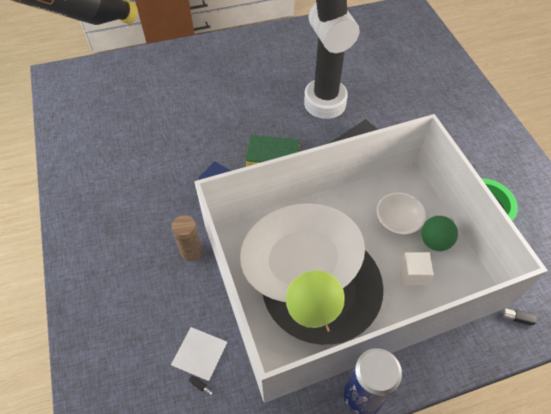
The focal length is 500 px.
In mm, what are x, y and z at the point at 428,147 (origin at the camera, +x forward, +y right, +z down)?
(838, 260, -102)

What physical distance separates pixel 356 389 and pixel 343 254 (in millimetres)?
214

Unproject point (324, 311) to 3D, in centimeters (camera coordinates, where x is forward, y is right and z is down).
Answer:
(60.4, 5.9, 12.7)

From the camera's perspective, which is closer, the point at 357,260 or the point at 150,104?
the point at 357,260

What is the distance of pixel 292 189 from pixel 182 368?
0.32m

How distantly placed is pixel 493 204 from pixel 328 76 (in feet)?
1.20

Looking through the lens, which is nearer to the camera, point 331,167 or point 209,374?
point 209,374

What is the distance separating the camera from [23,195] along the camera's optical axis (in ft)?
5.27

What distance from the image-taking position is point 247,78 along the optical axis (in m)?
1.02

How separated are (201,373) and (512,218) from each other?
547 mm

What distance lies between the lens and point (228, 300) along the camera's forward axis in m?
0.75

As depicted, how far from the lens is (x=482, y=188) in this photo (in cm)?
72.2

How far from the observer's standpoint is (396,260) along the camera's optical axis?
78.5cm

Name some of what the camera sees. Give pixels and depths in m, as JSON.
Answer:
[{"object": "bowl", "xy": [400, 213], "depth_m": 0.830}, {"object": "tile", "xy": [199, 354], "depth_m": 0.708}, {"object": "ball", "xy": [439, 233], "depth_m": 0.753}, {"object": "can", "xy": [372, 381], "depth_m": 0.556}]

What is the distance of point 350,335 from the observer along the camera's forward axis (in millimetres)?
700

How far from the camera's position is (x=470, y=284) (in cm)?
76.2

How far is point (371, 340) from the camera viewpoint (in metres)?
0.61

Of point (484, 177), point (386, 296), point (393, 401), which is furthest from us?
point (484, 177)
